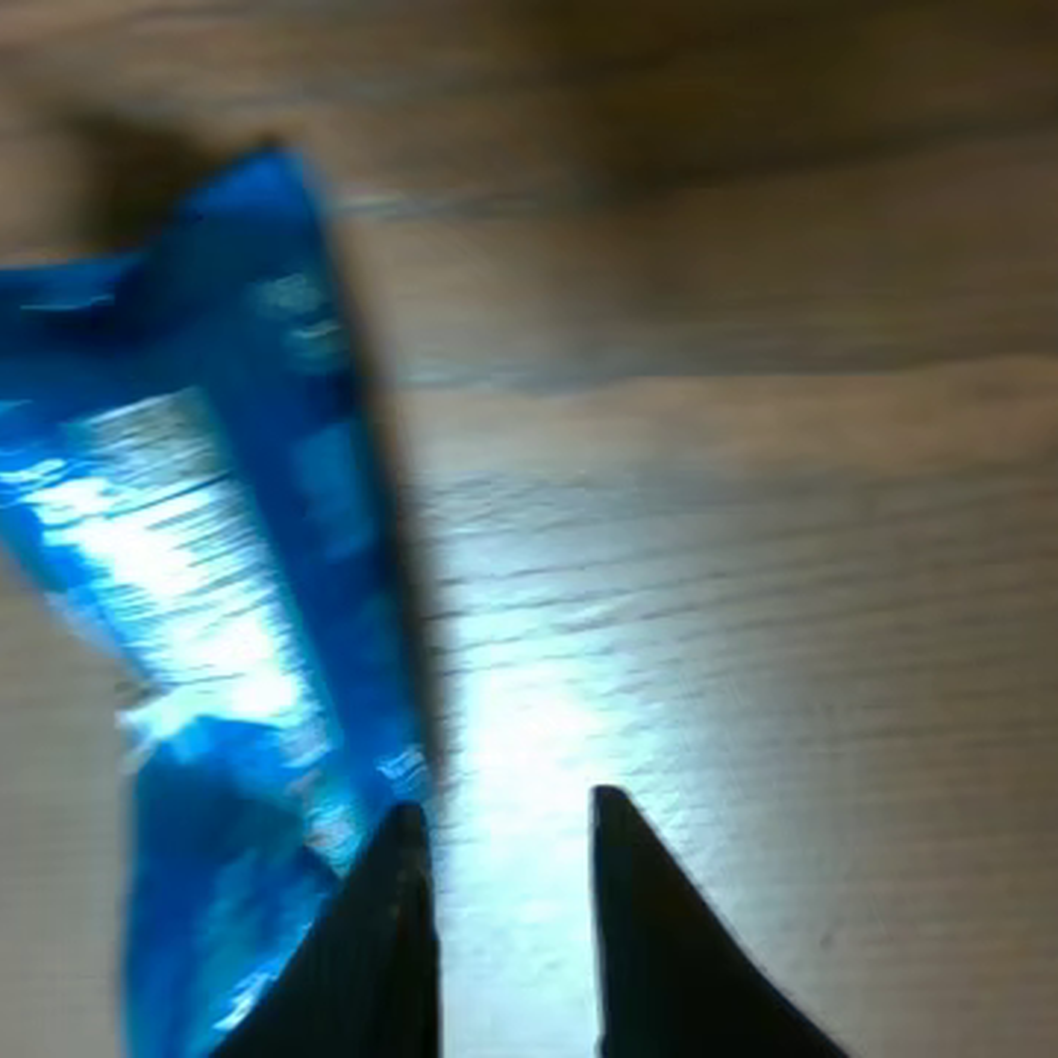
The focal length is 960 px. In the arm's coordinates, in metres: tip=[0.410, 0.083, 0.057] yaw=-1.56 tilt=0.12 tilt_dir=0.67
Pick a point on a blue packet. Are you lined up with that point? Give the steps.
Blue packet: at (121, 392)
Going straight down, the gripper lands at: (513, 601)
Offset right in the picture ≈ -0.046 m
Offset up in the picture ≈ 0.041 m
Picture right, in the arm's axes = (cos(yaw), sin(yaw)) = (cos(-1.56), sin(-1.56)) = (0.011, -1.000)
Picture up, in the arm's axes = (-sin(yaw), cos(yaw)) = (1.000, 0.011)
Move = offset right × picture right + offset up × picture up = -0.046 × (0.011, -1.000) + 0.041 × (1.000, 0.011) = (0.040, 0.046) m
New position = tip + move = (0.410, 0.083) + (0.040, 0.046) = (0.450, 0.129) m
Length of the move = √(0.040² + 0.046²) = 0.061 m
Lined up (within 0.02 m)? 0.061 ≥ 0.02, so no
